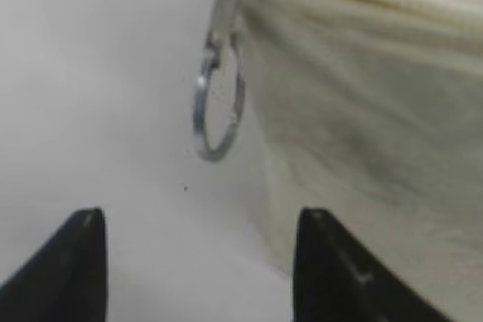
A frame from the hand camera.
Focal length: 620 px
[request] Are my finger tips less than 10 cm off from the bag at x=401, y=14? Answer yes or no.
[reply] yes
